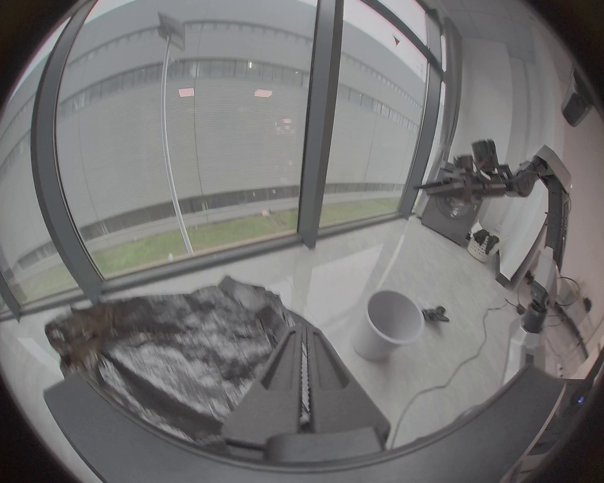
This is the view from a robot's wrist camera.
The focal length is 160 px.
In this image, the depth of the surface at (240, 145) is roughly 72.3 centimetres.
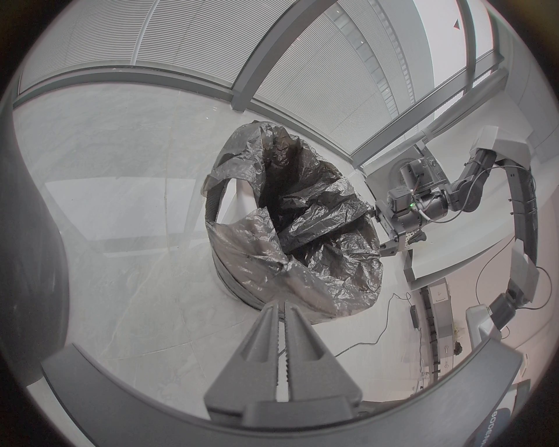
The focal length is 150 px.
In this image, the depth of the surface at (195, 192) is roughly 34.1 centimetres.
